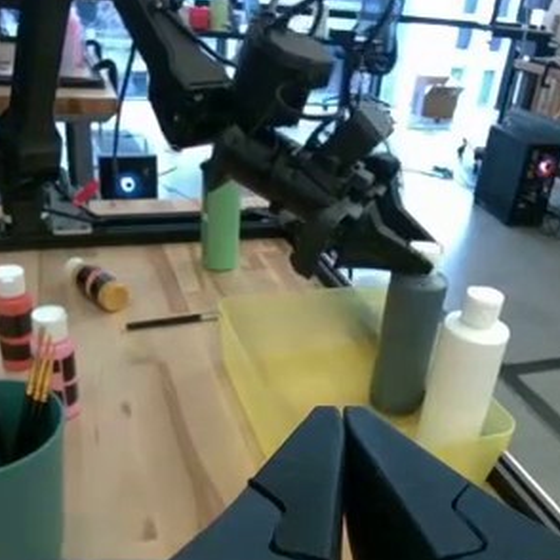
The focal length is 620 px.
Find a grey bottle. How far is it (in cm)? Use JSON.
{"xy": [416, 290], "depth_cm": 51.5}
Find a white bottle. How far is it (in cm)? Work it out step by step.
Location: (475, 336)
Endpoints: (433, 361), (495, 378)
Size in the image = sqrt((495 - 433)**2 + (378 - 361)**2) = 64 px
True size ~ 4.8 cm
Depth = focal length * true size / size in the image = 620 * 4.8 / 64 = 46.5 cm
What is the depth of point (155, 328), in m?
0.680
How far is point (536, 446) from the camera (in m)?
1.876
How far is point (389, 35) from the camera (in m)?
4.883
